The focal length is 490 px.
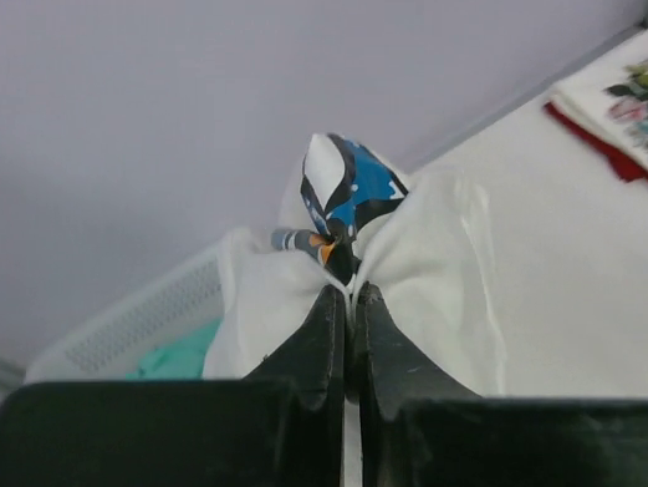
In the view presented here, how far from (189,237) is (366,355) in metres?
0.615

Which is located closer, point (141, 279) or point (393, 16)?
point (393, 16)

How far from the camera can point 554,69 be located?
0.793 meters

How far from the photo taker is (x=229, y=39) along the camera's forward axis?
1.650ft

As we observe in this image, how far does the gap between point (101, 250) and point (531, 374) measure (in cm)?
55.2

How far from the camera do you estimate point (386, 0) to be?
1.817ft

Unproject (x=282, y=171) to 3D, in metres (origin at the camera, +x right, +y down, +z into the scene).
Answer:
(-0.056, -0.099, 0.668)

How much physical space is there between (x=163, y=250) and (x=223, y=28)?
12.25 inches

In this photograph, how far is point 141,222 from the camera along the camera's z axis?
2.029 ft

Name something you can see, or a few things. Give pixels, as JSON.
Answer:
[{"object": "bunched white t-shirt", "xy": [432, 259]}]

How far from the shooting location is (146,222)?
2.043 ft

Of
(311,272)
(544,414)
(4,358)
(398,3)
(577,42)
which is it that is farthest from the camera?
(577,42)

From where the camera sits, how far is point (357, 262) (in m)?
0.155

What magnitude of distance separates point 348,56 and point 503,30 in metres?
0.256

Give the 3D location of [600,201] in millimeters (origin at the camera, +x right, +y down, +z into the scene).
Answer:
(398, -61, 674)

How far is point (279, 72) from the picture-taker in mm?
557

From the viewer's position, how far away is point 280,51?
54.0cm
